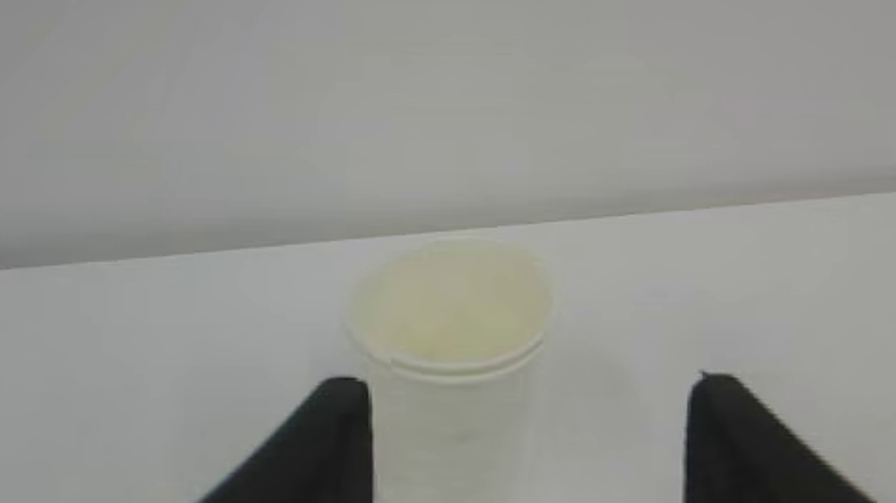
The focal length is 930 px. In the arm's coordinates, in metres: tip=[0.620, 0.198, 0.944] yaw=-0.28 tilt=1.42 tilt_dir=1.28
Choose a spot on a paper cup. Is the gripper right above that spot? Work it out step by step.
Paper cup: at (450, 374)
Where the gripper would land: below the picture
Error right in the picture ≈ -0.013 m
Error up in the picture ≈ 0.133 m
Picture right, in the arm's axes = (cos(yaw), sin(yaw)) = (cos(-0.28), sin(-0.28)) = (0.961, -0.276)
Picture up, in the arm's axes = (-sin(yaw), cos(yaw)) = (0.276, 0.961)
Move = error right * picture right + error up * picture up = -0.013 * (0.961, -0.276) + 0.133 * (0.276, 0.961) = (0.024, 0.131) m
New position = tip + move = (0.620, 0.198) + (0.024, 0.131) = (0.644, 0.329) m
Length of the move = sqrt(0.024^2 + 0.131^2) = 0.133 m
Lined up (within 0.02 m)? 0.133 >= 0.02, so no
